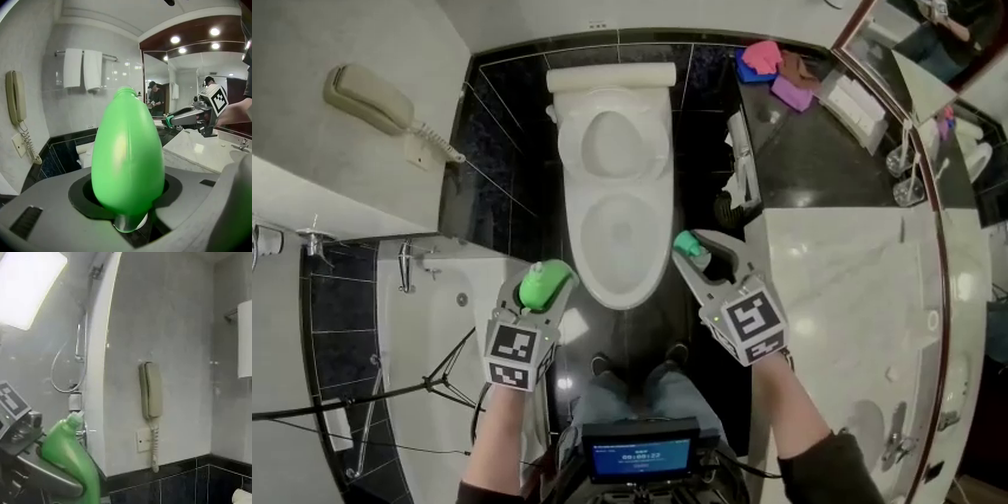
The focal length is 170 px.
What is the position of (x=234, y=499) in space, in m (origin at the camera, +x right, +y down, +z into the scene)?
(0.449, 0.538, 0.506)

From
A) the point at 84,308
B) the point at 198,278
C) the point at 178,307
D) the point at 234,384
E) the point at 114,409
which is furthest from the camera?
the point at 84,308

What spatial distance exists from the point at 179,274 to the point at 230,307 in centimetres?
31.4

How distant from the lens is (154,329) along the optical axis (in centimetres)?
74.3

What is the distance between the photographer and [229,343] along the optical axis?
774 mm

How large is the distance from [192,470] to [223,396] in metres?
0.431

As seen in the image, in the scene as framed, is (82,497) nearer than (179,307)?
Yes

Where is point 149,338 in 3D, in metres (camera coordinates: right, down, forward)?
(0.091, -0.164, 0.727)

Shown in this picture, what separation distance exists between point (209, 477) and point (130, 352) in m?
0.779

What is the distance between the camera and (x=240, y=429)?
627 mm

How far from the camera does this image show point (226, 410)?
2.374ft

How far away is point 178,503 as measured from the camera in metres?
0.662

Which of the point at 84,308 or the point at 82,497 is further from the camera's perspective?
the point at 84,308

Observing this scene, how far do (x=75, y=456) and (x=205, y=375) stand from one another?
2.540ft

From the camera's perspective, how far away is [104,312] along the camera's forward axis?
750 millimetres

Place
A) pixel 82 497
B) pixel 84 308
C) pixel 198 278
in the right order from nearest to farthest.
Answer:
pixel 82 497, pixel 198 278, pixel 84 308

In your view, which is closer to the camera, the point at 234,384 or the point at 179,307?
the point at 234,384

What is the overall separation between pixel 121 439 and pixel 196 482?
49.5 centimetres

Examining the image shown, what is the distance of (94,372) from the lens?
78.2 centimetres

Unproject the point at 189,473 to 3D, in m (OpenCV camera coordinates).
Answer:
(0.294, 0.474, 0.712)

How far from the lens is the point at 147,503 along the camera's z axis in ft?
2.008

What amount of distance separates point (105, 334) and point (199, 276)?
673 millimetres

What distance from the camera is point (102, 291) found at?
889 millimetres
